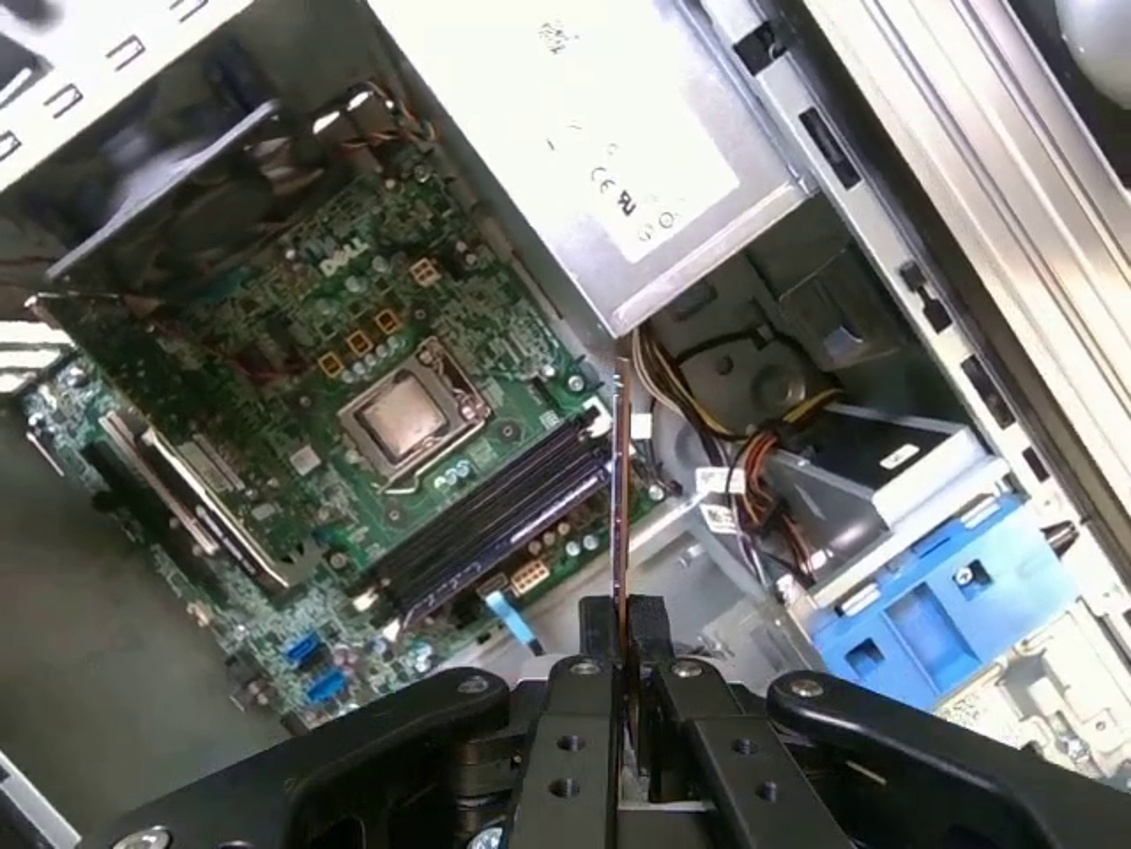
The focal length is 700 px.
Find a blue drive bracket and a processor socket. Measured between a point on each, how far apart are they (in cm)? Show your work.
Blue drive bracket: pixel (983, 579), depth ≈ 22.8 cm
Processor socket: pixel (421, 407), depth ≈ 36.1 cm
Difference in the image plane ≈ 22.1 cm
Depth difference = 36.1 − 22.8 = 13.3 cm
Distance = √(difference in the image plane² + depth difference²) = √(22.1² + 13.3²) = 25.8 cm
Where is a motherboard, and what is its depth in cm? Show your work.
Pixel: (347, 443)
Opposite edges: (153, 558), (514, 275)
Size in the image = √((514 − 153)² + (558 − 275)²) = 459 px
Physical size ≈ 24.3 cm
Distance = focal length × physical size ÷ size in the image = 700 × 24.3 ÷ 459 = 37.1 cm
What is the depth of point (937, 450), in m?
0.231
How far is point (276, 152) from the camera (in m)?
0.243
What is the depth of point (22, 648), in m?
0.278
